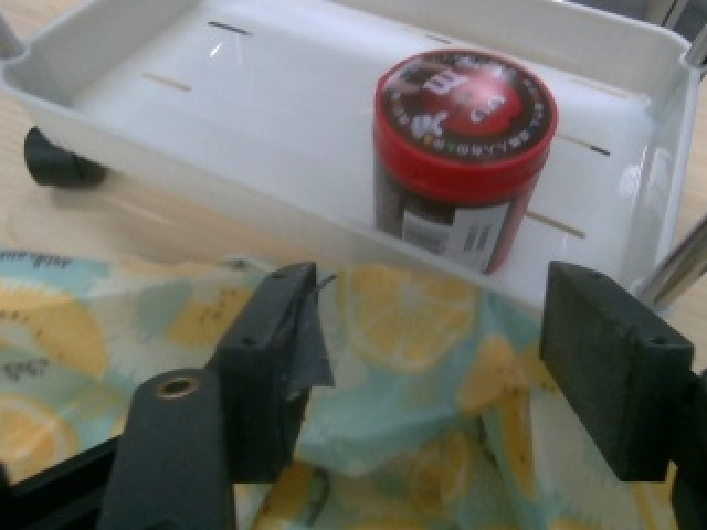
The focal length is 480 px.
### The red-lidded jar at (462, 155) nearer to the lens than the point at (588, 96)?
yes

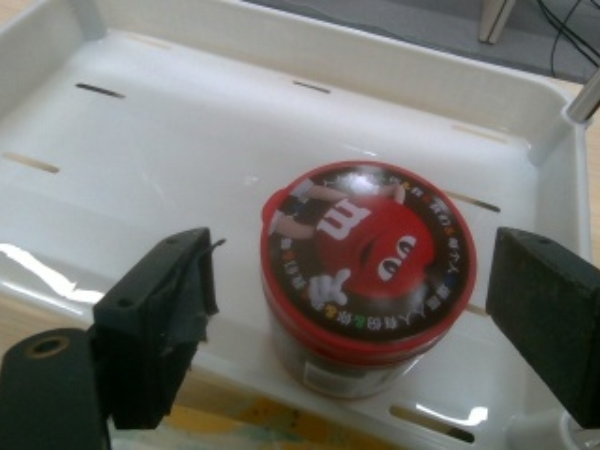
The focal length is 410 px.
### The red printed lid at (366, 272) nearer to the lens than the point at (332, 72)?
yes

